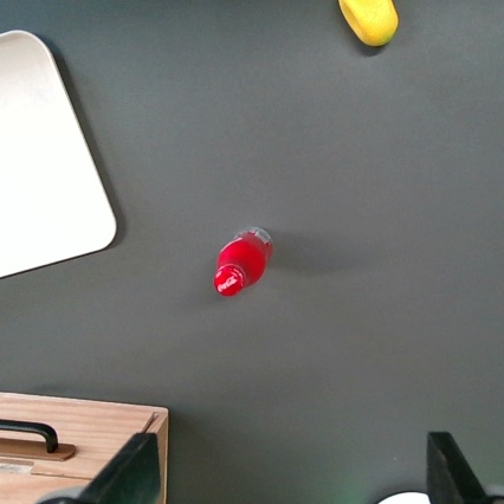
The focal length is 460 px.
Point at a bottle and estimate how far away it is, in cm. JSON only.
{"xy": [244, 259], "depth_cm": 48.8}
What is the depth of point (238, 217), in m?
0.592
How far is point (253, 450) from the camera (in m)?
0.674
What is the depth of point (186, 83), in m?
0.551
